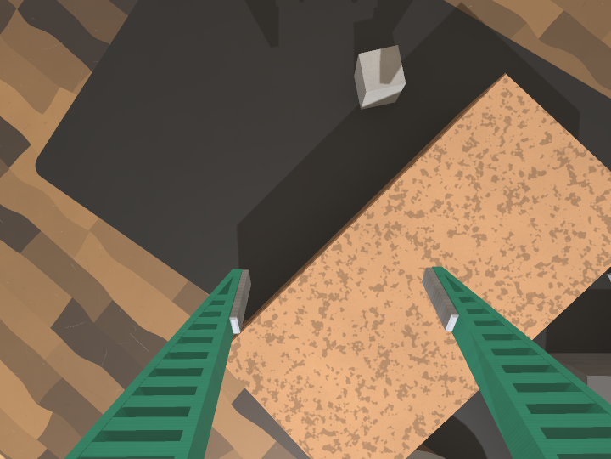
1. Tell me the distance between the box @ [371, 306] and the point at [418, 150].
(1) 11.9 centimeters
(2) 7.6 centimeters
1
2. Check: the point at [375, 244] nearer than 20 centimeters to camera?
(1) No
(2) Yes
2
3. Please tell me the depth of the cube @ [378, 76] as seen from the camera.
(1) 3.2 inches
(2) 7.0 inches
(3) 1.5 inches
2
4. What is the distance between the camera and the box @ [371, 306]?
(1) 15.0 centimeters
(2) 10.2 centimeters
1
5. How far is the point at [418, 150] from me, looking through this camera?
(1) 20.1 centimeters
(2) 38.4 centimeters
1
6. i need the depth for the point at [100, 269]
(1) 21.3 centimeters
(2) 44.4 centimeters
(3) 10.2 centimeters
1
